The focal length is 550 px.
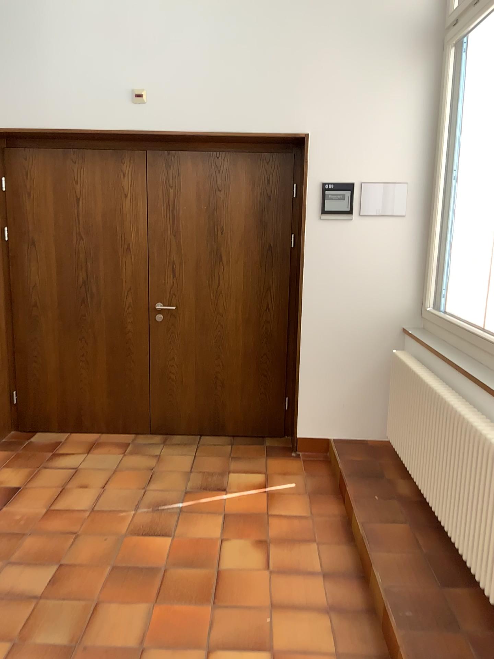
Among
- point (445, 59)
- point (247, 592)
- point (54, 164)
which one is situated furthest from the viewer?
point (54, 164)

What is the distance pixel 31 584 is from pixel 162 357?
1.96 m

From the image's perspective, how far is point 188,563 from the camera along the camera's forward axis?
2.61m

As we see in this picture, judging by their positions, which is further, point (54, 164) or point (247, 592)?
point (54, 164)

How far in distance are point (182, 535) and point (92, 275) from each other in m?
2.05

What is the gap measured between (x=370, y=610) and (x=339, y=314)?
194 centimetres

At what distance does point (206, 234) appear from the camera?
13.0 feet

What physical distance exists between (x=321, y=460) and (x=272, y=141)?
2.23 meters

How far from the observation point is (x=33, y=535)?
280 centimetres

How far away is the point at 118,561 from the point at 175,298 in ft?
6.42

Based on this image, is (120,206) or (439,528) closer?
(439,528)

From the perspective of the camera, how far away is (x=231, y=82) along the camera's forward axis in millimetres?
3539

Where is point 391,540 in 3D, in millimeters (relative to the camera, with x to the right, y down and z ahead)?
(696, 1047, 2629)

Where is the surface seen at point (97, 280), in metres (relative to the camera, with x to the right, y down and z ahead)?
(-1.09, -0.31, 4.05)

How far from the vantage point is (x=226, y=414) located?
13.8ft

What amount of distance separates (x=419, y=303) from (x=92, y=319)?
2364 millimetres

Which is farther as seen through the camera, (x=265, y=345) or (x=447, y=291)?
(x=265, y=345)

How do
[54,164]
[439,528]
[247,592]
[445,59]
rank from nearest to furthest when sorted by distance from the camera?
1. [247,592]
2. [439,528]
3. [445,59]
4. [54,164]

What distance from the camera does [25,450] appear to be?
3.83 m

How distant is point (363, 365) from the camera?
3844mm

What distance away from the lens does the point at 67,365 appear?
417 centimetres

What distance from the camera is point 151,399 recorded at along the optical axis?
4.20 metres

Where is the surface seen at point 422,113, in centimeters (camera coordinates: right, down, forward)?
(114, -135, 354)
